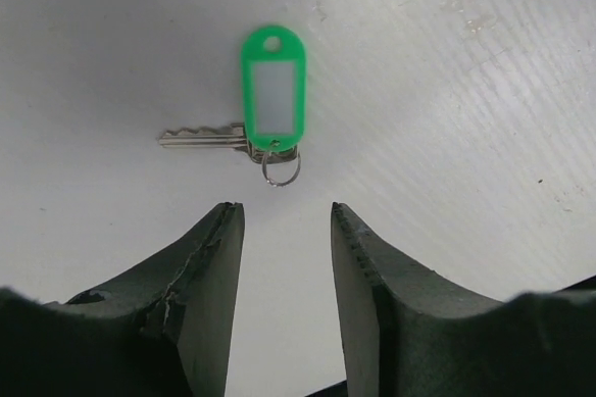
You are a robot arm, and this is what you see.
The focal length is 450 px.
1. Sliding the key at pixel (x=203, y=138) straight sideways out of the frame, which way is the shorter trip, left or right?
Left
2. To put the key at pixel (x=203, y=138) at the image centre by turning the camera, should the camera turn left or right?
Left
